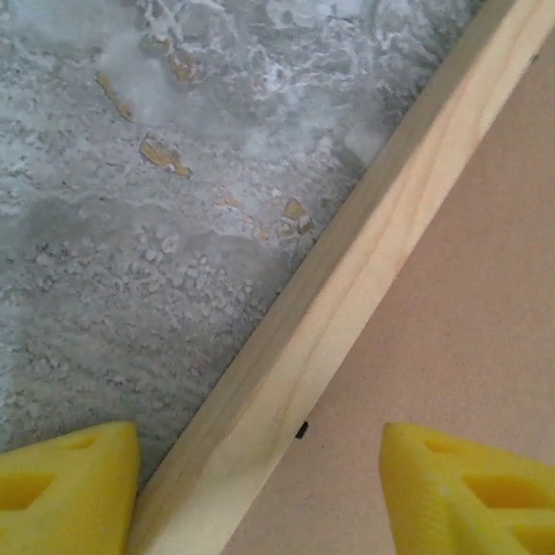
Q1. Advance the TCP 10 cm along its approach direction: would it remain short of the brown backing board at [487, 346]? Format: JSON
A1. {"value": false}

Q2. How far is the brown backing board at [487, 346] displaced sideways from the gripper fingers? (Unit: centimeters) Format: JSON Positive means left.
A2. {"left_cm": -7.3}

